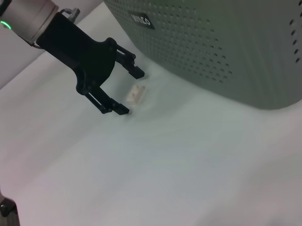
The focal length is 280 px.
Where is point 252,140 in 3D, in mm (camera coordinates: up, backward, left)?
(-27, -293, -100)

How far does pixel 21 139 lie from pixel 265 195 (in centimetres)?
44.1

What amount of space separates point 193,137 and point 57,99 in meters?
0.329

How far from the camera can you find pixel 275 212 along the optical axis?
0.791 ft

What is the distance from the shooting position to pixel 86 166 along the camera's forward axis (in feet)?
1.297

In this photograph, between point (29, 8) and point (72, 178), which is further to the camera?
point (72, 178)

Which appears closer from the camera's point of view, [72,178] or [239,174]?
[239,174]

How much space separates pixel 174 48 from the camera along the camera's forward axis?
333mm

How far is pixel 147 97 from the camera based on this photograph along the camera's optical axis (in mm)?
422

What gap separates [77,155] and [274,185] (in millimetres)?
275

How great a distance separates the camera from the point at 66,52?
13.04 inches

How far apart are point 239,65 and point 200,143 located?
0.338ft

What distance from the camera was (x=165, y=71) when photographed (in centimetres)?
43.8

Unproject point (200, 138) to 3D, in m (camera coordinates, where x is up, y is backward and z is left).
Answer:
(-0.028, -0.327, -0.053)

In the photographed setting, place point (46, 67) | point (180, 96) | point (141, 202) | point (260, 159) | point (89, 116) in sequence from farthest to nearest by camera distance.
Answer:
point (46, 67) > point (89, 116) > point (180, 96) > point (141, 202) > point (260, 159)

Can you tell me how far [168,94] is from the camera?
40.1cm

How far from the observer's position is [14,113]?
616 mm

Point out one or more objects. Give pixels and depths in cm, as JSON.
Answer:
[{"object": "small pale block", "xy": [137, 94], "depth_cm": 42.7}]
